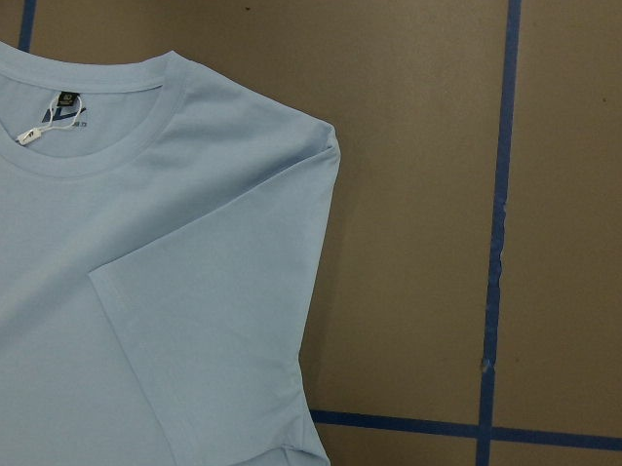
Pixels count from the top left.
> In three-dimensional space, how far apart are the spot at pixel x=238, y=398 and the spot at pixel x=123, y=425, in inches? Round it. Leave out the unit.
4
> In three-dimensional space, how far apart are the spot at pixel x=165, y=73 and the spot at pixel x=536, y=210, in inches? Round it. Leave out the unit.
12
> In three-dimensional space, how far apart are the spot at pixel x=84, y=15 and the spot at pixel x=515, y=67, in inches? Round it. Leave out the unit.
14
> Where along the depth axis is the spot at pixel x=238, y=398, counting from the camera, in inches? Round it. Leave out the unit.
13
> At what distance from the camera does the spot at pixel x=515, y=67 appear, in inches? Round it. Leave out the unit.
14
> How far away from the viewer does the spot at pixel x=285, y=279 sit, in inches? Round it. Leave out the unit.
14
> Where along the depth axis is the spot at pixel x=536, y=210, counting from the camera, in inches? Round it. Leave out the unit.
14
